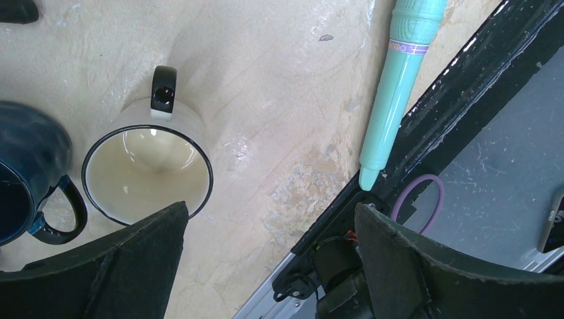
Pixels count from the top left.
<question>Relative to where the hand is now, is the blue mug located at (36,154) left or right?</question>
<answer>Left.</answer>
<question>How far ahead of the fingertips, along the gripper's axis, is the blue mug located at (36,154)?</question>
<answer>Approx. 0.061 m.</answer>
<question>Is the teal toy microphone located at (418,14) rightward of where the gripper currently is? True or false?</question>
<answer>True.</answer>
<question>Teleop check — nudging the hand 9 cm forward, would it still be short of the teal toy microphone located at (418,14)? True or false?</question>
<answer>True.</answer>
